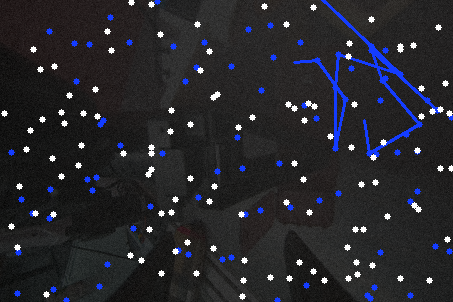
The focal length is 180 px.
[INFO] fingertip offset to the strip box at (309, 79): Right: 5.1 centimeters, up: 7.1 centimeters and forward: 5.0 centimeters.
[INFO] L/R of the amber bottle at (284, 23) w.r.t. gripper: Right.
